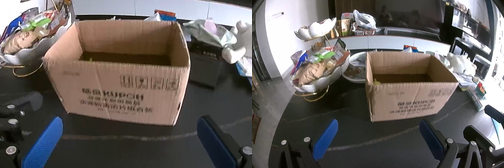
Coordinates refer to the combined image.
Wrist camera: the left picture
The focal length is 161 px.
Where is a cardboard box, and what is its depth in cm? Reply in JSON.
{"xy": [124, 80], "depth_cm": 22.9}
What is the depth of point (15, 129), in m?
0.084
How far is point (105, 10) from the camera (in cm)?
145.4
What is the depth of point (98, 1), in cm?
141.5
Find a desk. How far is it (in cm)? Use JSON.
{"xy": [134, 158], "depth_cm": 24.9}
